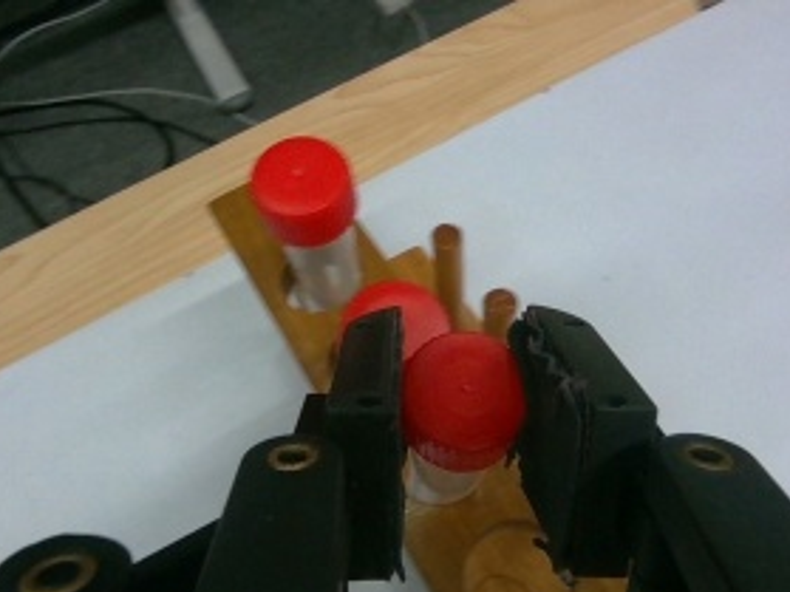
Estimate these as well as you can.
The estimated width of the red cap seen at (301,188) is two centimetres.
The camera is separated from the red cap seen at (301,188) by twelve centimetres.
